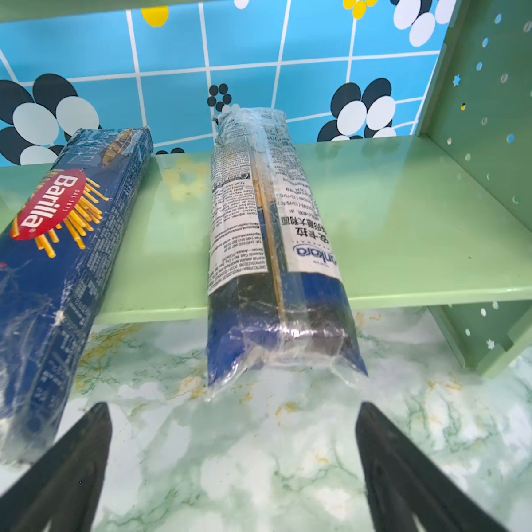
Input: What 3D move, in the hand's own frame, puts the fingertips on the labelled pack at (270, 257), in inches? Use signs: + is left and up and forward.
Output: (-1.0, 0.5, 3.2)
